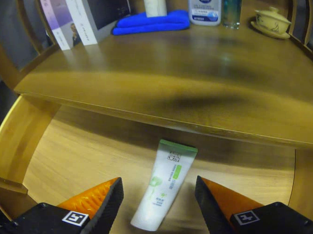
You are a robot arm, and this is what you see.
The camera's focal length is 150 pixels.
Depth-wise, which is further back, the spot at (144, 157) or the spot at (217, 103)?
Answer:
The spot at (144, 157) is deeper.
Can you tell how far the spot at (192, 197) is from the camera?
Answer:
Somewhere near 0.176 m.
At what distance from the camera does the tabletop seen at (186, 82) appear?
Answer:
Close to 0.136 m.
Find the depth of the spot at (252, 53).
Answer:
That's 0.161 m.
Tell me the distance from the camera to the spot at (96, 96).
Answer:
0.142 m or so.
Distance of the spot at (228, 54) from camera < 0.3 m?
Answer:
Yes
Depth to the spot at (194, 221), please.
Answer:
Approximately 0.152 m.
